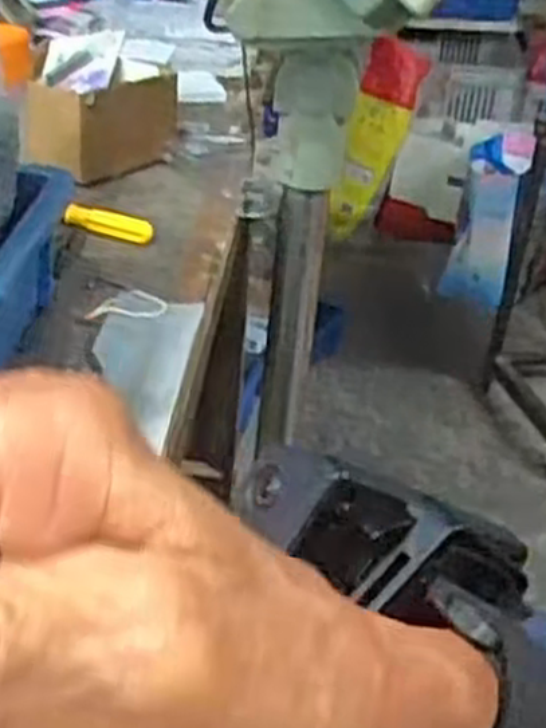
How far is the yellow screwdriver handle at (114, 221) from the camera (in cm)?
74.3
